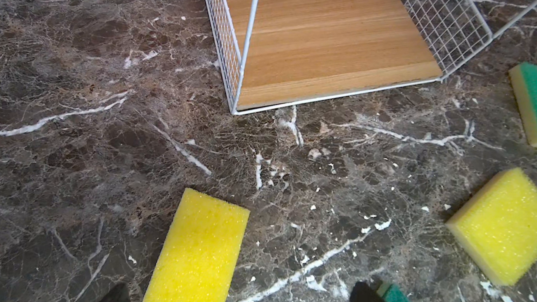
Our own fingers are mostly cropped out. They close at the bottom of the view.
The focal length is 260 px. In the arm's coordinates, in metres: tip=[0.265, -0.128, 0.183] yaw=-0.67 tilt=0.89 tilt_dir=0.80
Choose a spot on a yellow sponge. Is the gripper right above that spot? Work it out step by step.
Yellow sponge: pixel (195, 269)
Going straight down, the gripper lands at: (215, 282)
Error right in the image ≈ -0.018 m
Error up in the image ≈ 0.011 m
Image right, in the arm's axes = (cos(yaw), sin(yaw)) = (cos(-0.67), sin(-0.67)) = (0.784, -0.621)
Image up, in the arm's axes = (-sin(yaw), cos(yaw)) = (0.621, 0.784)
Move = error right × image right + error up × image up = -0.018 × (0.784, -0.621) + 0.011 × (0.621, 0.784) = (-0.007, 0.020) m
Goal = tip + move = (0.265, -0.128) + (-0.007, 0.020) = (0.258, -0.108) m
Length of the move = √((-0.007)² + 0.020²) = 0.021 m
Lined up (within 0.02 m)? 0.021 ≥ 0.02, so no
